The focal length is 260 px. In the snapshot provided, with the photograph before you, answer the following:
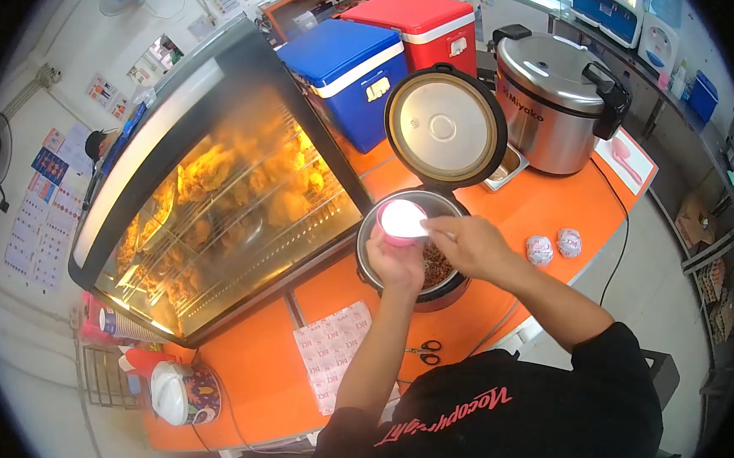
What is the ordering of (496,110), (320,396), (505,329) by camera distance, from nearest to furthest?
(496,110)
(505,329)
(320,396)

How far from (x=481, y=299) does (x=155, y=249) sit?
902 millimetres

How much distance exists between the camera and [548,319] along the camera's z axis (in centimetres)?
28.1

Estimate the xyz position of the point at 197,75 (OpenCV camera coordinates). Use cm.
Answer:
(-30.4, -27.9, 32.8)

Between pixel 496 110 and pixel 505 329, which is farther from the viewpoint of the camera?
pixel 505 329

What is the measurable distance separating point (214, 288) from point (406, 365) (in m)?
0.664

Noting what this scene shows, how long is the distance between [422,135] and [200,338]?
961mm

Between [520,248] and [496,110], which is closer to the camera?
[496,110]

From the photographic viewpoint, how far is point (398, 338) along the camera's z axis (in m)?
0.391

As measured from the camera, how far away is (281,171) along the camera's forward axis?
1.983 ft

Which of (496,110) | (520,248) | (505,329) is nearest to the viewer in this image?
(496,110)

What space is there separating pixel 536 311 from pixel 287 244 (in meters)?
0.647

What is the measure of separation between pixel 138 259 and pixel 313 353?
0.618m

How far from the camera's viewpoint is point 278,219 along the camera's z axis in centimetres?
70.0

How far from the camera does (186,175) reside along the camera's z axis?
530 mm

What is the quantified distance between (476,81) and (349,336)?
70.1cm

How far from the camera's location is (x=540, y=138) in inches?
23.69

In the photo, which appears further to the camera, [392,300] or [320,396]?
[320,396]

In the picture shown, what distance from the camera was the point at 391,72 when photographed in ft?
2.260

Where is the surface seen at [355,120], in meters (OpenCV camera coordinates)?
(-0.036, -0.353, 0.788)

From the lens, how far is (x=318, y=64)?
66.2 centimetres

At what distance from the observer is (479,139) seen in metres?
0.454

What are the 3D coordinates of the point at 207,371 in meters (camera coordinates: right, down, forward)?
(-0.615, 0.547, 0.742)
